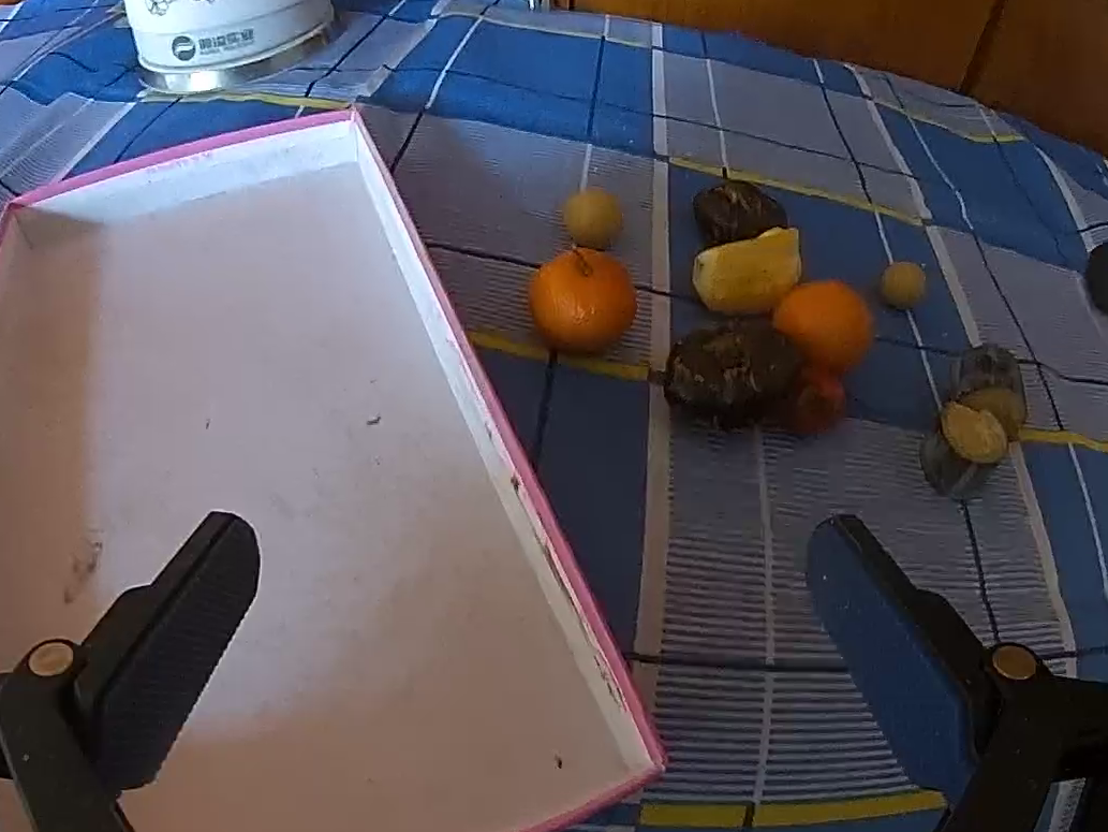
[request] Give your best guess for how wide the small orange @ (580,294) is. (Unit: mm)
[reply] Somewhere near 39 mm.
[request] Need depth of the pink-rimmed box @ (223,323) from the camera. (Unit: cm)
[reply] It's about 24 cm away.
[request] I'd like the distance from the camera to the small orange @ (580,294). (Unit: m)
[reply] 0.23 m from the camera.
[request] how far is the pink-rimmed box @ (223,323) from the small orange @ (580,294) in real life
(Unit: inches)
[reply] Roughly 6 in.
